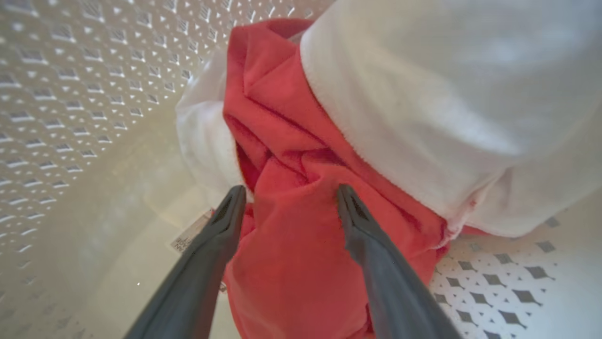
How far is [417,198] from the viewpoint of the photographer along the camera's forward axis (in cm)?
10.2

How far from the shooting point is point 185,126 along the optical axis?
132 mm

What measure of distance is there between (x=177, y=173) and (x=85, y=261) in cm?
8.4

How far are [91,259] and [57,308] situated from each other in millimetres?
34

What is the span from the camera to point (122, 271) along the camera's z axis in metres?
0.159

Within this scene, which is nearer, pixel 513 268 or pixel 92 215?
pixel 513 268

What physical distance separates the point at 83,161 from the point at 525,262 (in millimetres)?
241

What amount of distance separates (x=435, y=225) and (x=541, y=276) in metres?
0.056

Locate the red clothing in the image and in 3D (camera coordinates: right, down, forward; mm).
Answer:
[282,141], at (-7, -9, 101)

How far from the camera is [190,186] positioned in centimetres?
16.5

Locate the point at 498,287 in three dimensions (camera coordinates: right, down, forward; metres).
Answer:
(0.103, 0.065, 0.113)

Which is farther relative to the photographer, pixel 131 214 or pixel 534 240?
pixel 131 214

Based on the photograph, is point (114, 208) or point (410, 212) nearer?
point (410, 212)

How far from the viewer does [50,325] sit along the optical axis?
132 millimetres

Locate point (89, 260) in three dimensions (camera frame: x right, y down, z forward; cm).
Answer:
(-14.2, 6.7, 15.1)

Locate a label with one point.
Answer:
(190, 233)

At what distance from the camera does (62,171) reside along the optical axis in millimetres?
122

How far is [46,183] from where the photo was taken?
0.118 meters

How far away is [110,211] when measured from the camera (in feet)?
0.495
